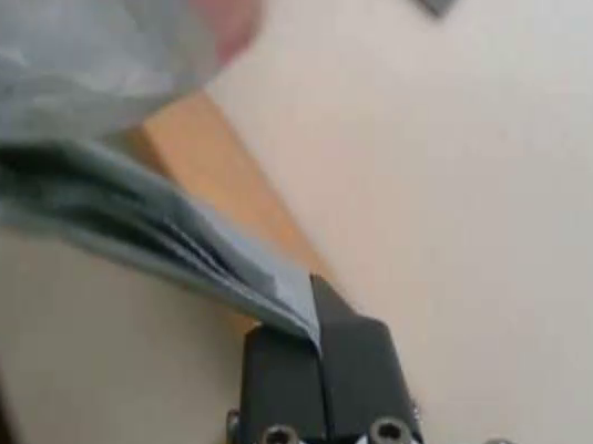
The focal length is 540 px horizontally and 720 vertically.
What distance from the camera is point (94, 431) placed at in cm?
29.9

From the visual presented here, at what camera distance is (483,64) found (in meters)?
0.59

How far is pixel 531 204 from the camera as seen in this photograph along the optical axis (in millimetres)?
544

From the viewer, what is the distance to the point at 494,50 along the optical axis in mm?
589

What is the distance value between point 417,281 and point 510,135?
0.479 ft

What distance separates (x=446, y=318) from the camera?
0.55 meters

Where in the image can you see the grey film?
[102, 200]

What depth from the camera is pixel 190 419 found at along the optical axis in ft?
0.90

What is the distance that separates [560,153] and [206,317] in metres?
0.41

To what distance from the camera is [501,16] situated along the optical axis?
1.950 ft

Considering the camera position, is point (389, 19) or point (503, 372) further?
point (389, 19)

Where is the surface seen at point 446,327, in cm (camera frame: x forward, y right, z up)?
(55.1, 15.1, -8.0)

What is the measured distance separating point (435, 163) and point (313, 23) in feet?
0.69

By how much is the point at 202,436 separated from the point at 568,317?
386mm

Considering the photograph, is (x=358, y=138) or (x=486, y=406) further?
(x=358, y=138)

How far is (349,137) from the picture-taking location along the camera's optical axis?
24.98 inches

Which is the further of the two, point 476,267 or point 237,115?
point 237,115

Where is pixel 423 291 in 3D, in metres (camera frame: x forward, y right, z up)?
(0.567, 0.132, -0.055)
